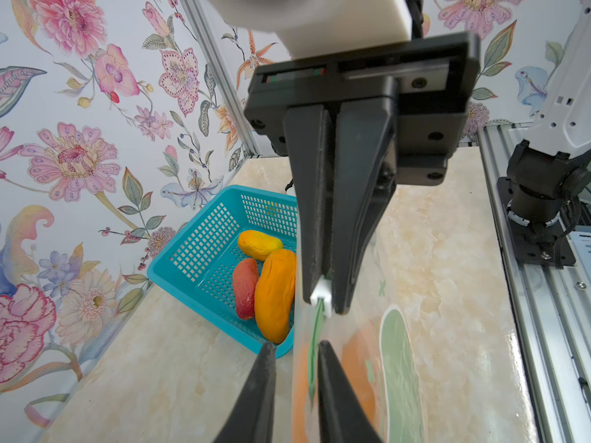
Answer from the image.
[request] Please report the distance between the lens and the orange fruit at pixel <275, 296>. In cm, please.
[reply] 41.0 cm.
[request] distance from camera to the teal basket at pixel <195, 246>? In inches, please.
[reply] 21.6 in.
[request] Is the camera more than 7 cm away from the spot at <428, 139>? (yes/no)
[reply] Yes.
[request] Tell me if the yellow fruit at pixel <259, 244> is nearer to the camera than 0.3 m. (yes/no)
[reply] No.
